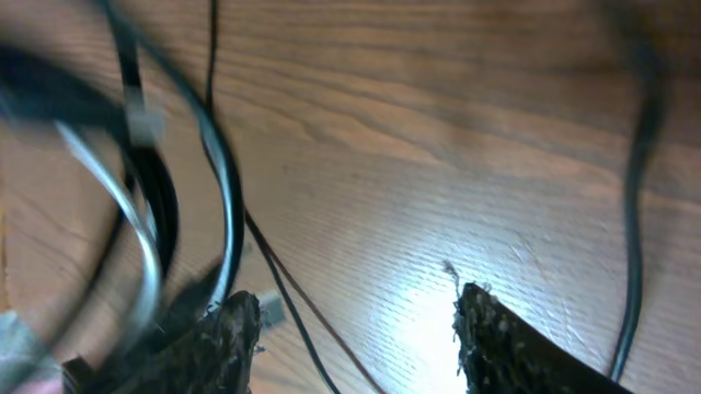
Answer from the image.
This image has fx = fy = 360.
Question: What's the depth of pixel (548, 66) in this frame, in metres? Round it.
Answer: Estimated at 0.16 metres.

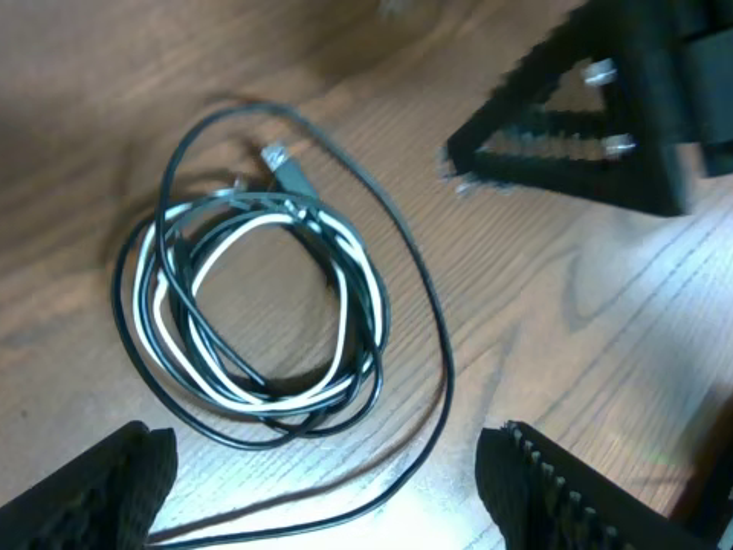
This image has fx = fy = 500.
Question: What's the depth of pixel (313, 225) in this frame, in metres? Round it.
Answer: Estimated at 0.28 metres.

